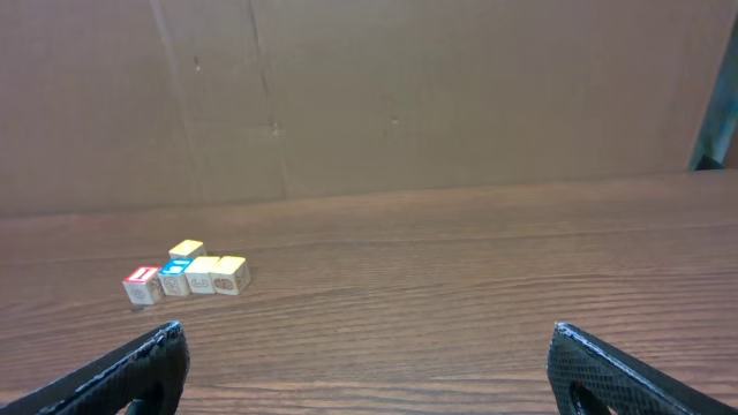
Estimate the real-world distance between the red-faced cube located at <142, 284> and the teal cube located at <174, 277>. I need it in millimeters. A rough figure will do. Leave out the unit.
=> 33
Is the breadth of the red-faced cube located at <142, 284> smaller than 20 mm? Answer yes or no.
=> No.
